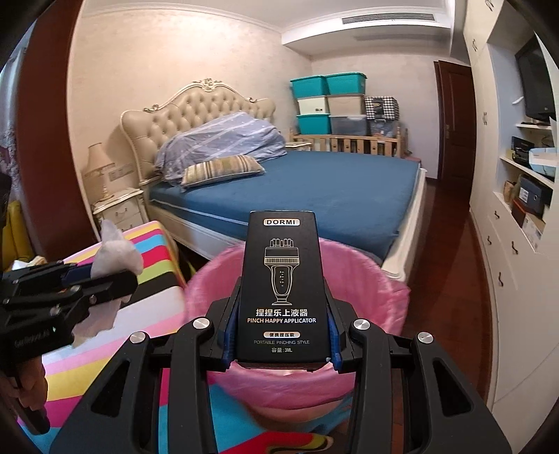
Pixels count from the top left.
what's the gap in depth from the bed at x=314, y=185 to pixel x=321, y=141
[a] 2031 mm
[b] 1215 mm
[a] 2031 mm

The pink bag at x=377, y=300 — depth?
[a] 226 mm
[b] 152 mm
[a] 226 mm

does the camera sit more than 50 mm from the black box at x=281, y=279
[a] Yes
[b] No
[a] Yes

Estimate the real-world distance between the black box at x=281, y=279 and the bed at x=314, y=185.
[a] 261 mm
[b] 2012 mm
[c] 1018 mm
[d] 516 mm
[c] 1018 mm

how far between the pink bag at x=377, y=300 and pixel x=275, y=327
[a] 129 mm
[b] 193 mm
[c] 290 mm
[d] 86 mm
[b] 193 mm

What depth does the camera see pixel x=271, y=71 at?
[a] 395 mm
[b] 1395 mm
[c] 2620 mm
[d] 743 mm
[c] 2620 mm

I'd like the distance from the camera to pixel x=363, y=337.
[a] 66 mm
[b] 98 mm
[a] 66 mm

